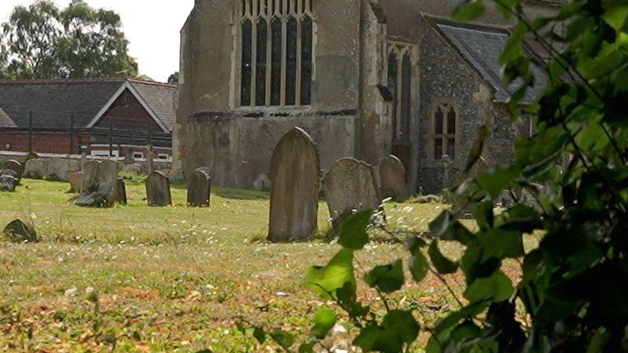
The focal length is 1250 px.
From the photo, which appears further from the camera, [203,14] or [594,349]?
[203,14]

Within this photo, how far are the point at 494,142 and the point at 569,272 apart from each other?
30685 mm

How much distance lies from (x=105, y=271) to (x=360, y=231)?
26.3 ft

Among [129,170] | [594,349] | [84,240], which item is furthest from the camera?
[129,170]

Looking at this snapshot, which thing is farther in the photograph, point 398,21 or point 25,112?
point 25,112

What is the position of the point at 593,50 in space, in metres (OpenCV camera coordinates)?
(0.58, -0.27, 2.71)

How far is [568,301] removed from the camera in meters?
2.62

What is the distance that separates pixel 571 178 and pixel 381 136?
3124 centimetres

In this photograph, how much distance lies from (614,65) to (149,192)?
892 inches

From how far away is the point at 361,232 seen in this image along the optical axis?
271 centimetres

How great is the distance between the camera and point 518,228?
8.41 feet

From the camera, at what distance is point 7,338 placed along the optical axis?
6466 millimetres

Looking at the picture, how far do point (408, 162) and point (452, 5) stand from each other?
5.80 metres

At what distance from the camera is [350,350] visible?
4055mm

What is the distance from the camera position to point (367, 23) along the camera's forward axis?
34.7 m

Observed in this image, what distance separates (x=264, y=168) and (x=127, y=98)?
27.0m

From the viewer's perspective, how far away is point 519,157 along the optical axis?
9.22ft

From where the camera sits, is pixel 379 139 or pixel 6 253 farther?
pixel 379 139

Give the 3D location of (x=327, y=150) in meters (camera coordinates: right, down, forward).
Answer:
(0.37, -0.72, 34.86)

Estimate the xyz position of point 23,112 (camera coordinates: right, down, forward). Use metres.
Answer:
(-14.54, -3.20, 61.49)

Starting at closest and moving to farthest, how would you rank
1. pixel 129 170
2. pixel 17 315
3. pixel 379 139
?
1. pixel 17 315
2. pixel 379 139
3. pixel 129 170

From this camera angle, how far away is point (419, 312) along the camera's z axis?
6.46 m

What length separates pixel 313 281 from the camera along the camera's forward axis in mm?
3049
